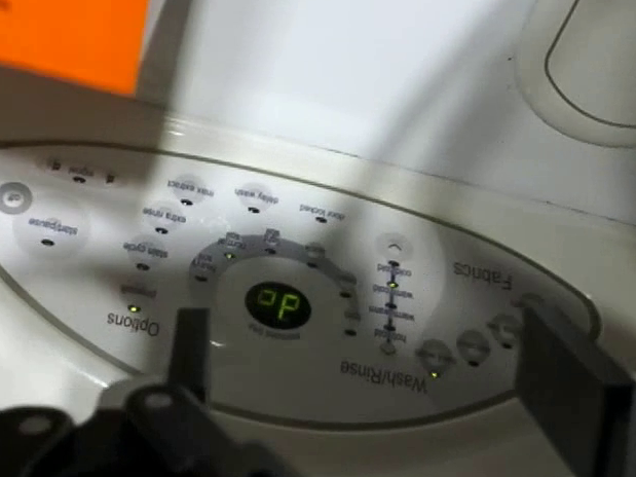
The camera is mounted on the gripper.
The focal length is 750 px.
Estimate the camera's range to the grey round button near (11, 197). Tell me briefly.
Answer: Roughly 36.6 centimetres from the viewpoint.
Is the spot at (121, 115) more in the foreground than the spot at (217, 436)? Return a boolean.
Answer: false
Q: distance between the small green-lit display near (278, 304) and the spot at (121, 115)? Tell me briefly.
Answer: I get 13.9 centimetres.
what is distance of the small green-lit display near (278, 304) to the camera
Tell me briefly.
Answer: Around 38.2 centimetres.
